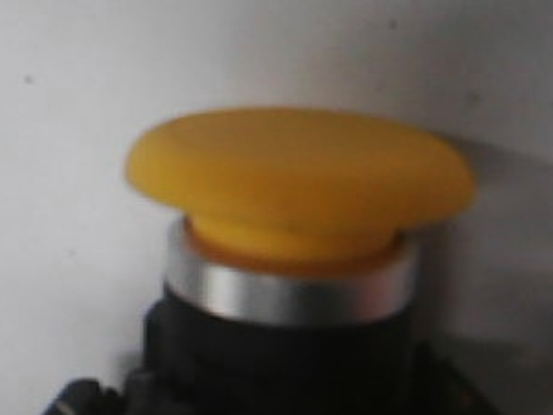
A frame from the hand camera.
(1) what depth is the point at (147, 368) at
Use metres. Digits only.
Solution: 0.115
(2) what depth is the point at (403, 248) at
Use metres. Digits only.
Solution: 0.102
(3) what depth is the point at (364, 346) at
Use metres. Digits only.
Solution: 0.097
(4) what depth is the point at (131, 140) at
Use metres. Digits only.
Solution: 0.123
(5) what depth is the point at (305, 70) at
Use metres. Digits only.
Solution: 0.118
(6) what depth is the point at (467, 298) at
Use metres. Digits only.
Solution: 0.122
